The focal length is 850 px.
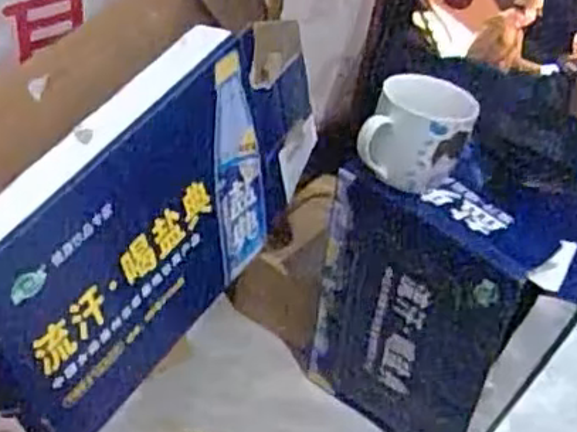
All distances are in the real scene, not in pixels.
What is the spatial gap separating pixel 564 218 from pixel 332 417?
0.339 meters

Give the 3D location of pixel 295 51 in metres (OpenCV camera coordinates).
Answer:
(0.007, -0.162, 0.832)

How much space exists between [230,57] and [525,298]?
0.325m

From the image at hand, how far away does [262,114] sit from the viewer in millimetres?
822

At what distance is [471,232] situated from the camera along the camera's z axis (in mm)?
755

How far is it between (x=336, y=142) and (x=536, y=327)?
38.1cm

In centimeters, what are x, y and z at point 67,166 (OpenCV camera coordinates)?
(-16.7, -3.7, 62.8)

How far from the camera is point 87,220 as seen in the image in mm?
642

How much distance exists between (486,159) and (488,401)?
23.8 centimetres

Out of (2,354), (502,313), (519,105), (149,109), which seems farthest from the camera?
(519,105)

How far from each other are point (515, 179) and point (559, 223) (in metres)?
0.080

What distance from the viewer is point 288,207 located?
0.906 m

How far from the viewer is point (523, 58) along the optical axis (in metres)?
0.813

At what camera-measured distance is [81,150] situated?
639mm

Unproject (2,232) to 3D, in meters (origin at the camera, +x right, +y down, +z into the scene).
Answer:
(-0.201, 0.012, 0.584)

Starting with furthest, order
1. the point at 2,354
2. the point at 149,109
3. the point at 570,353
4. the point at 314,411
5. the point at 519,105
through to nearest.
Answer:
the point at 570,353
the point at 314,411
the point at 519,105
the point at 149,109
the point at 2,354

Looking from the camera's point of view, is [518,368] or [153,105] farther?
[518,368]

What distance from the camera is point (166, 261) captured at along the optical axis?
2.452 ft

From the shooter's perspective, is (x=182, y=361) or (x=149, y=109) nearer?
(x=149, y=109)

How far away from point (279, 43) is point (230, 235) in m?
0.192

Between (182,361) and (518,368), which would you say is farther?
(182,361)

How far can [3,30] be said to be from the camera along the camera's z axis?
26.04 inches

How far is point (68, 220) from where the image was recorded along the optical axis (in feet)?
2.061
